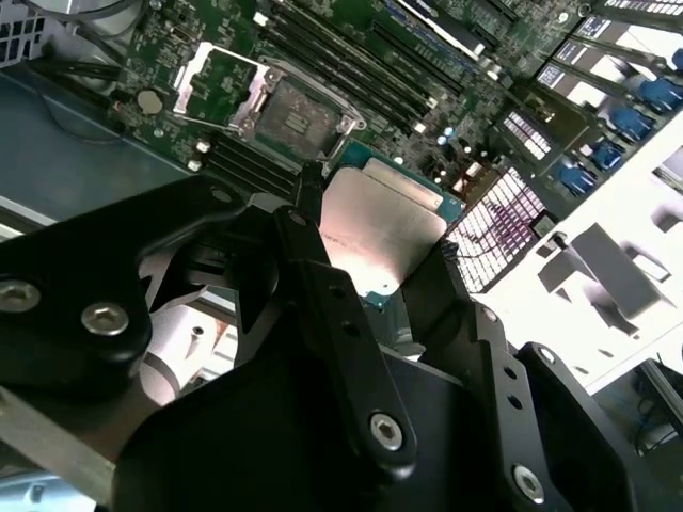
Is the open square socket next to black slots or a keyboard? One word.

Slots

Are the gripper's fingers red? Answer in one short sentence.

No, they are black.

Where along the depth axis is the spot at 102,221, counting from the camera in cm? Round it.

8

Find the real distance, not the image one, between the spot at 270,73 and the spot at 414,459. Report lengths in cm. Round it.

33

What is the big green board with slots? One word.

Motherboard

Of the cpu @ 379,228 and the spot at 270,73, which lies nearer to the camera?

cpu @ 379,228

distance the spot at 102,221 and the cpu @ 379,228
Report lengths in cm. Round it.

9

